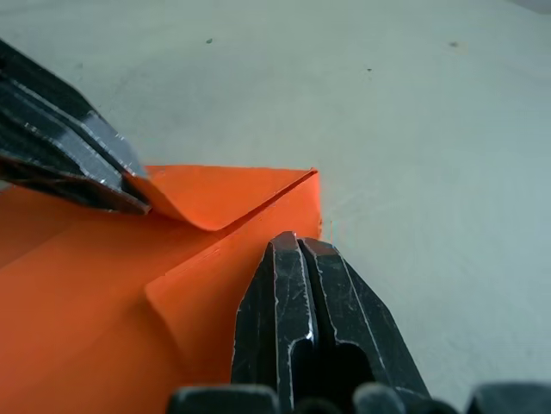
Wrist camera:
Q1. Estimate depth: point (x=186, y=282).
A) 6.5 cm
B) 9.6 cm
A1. B

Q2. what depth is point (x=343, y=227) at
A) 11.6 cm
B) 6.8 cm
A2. A

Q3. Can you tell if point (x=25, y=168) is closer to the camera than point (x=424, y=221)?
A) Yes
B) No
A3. A

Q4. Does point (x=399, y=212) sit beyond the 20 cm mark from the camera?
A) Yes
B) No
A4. B

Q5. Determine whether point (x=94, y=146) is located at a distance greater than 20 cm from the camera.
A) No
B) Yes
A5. A

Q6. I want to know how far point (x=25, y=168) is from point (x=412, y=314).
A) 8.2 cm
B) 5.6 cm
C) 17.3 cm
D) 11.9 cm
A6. D

